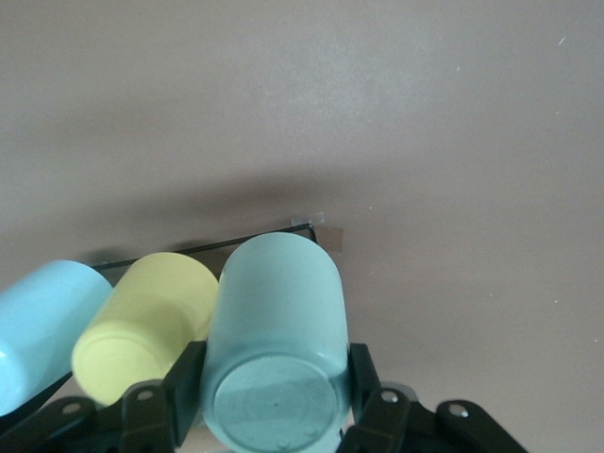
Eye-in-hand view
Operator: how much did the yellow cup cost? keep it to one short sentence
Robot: i can't tell the yellow cup's price from the photo.
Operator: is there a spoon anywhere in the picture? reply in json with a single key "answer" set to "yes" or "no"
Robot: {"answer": "no"}
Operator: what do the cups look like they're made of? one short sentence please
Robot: they look like they're made of plastic.
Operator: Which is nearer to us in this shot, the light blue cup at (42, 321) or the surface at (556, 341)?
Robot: the light blue cup at (42, 321)
